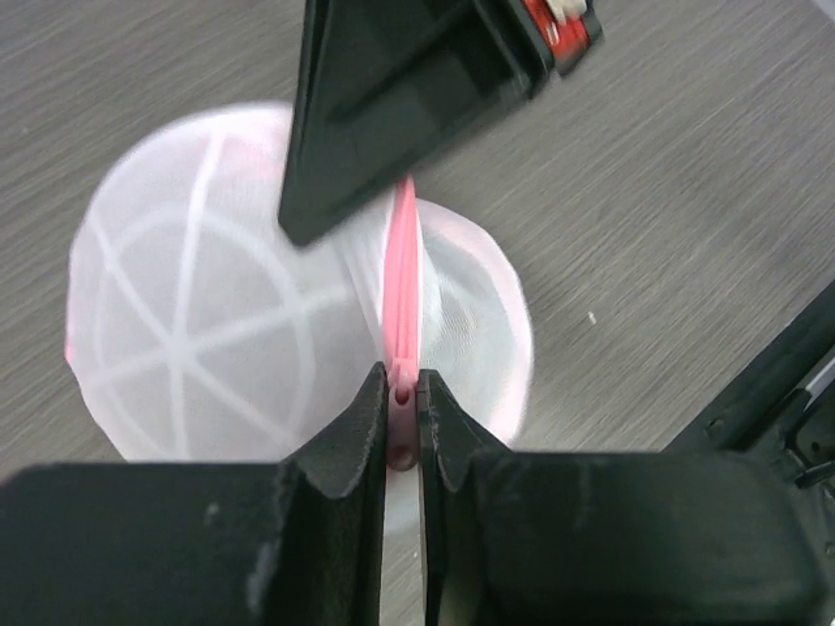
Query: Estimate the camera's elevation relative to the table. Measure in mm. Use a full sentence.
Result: The camera is 332 mm above the table.
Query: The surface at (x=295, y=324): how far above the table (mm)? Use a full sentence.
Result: Relative to the table, the height of the surface at (x=295, y=324) is 166 mm.
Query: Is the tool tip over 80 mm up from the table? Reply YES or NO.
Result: YES
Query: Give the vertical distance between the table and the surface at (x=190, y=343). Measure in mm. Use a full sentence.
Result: Relative to the table, the height of the surface at (x=190, y=343) is 154 mm.
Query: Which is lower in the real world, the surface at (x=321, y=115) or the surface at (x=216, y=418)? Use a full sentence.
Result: The one that's lower is the surface at (x=216, y=418).
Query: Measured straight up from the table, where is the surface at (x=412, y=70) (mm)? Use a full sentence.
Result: The surface at (x=412, y=70) is 217 mm above the table.
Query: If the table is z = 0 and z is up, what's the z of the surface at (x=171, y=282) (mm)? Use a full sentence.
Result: Measured up from the table, the surface at (x=171, y=282) is at 160 mm.
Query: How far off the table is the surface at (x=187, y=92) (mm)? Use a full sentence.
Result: Measured up from the table, the surface at (x=187, y=92) is at 0 mm.
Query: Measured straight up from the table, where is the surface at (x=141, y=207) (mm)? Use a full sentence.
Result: Relative to the table, the height of the surface at (x=141, y=207) is 165 mm.
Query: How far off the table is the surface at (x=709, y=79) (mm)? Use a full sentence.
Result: Relative to the table, the height of the surface at (x=709, y=79) is 0 mm.
